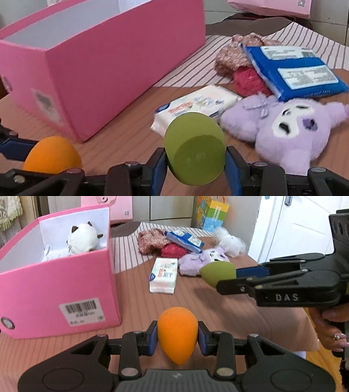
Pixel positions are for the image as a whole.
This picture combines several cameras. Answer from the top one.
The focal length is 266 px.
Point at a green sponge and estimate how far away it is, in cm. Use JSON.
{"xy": [194, 152], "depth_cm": 13.0}
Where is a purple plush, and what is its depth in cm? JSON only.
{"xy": [286, 128], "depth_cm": 20.7}
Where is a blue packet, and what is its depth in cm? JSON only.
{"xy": [294, 70], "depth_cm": 28.0}
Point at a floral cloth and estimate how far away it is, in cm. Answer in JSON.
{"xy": [232, 52], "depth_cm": 32.6}
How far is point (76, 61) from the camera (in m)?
0.232
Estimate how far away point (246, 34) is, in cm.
52.8
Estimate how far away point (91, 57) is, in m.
0.246
